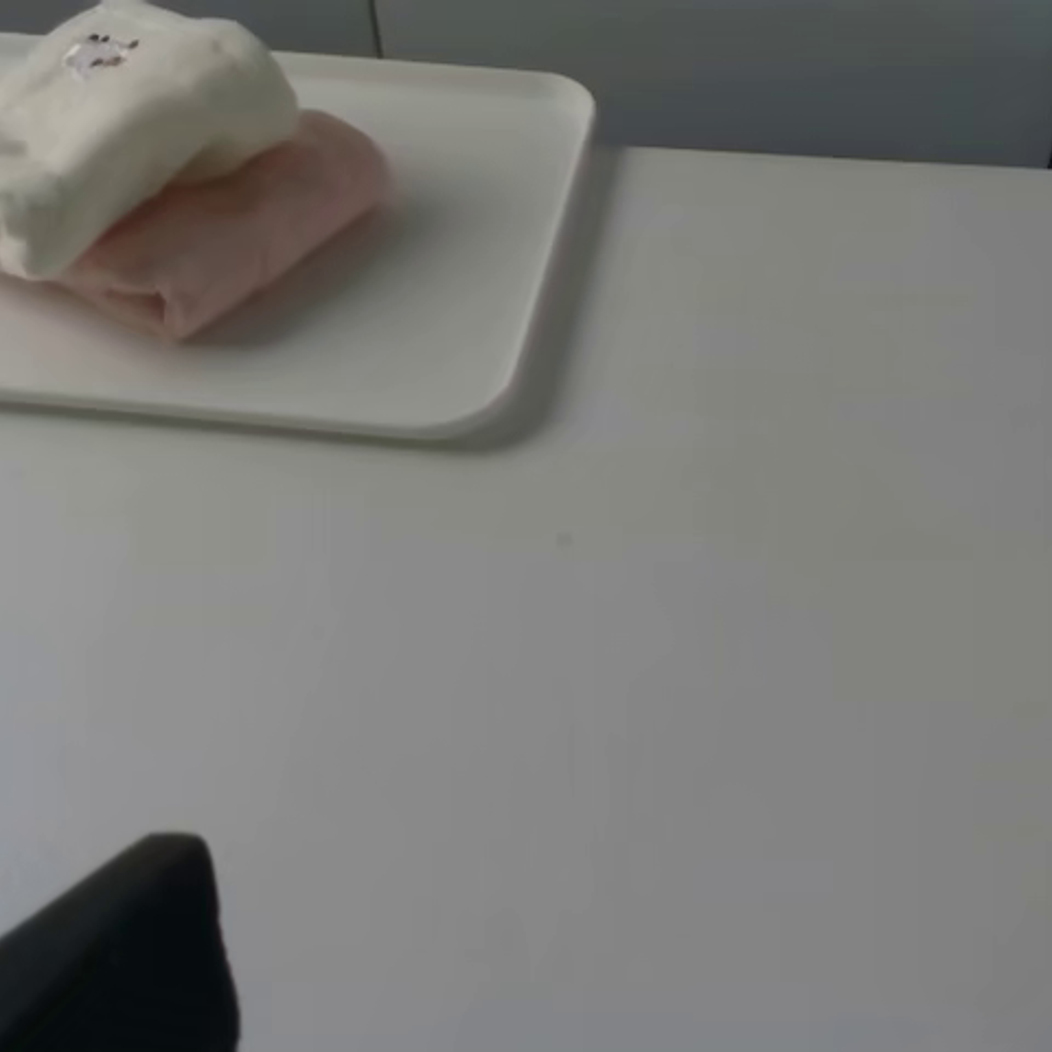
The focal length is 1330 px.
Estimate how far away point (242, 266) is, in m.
0.53
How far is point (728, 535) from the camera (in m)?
0.48
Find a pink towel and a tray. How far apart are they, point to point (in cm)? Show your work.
Pink towel: at (202, 246), depth ≈ 52.0 cm
Tray: at (397, 334), depth ≈ 54.7 cm
Difference in the image plane ≈ 7.4 cm
Depth difference = 54.7 - 52.0 = 2.7 cm
Distance = √(difference in the image plane² + depth difference²) = √(7.4² + 2.7²) = 7.9 cm
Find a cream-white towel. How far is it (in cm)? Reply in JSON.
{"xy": [139, 99], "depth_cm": 49.2}
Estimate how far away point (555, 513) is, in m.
0.48
